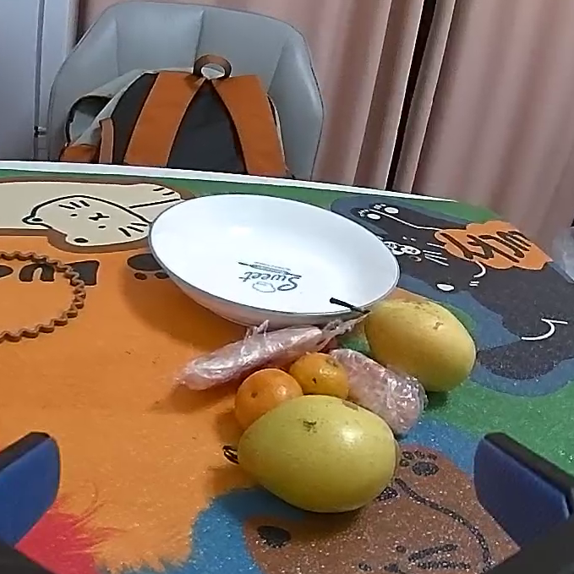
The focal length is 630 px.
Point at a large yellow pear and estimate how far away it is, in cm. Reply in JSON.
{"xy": [320, 455], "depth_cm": 30.4}
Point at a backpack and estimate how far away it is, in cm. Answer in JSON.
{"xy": [194, 119], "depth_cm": 97.6}
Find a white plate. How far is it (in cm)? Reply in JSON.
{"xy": [250, 256], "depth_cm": 56.3}
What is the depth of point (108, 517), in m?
0.304
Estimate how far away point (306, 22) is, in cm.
168.5
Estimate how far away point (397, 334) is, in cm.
41.7
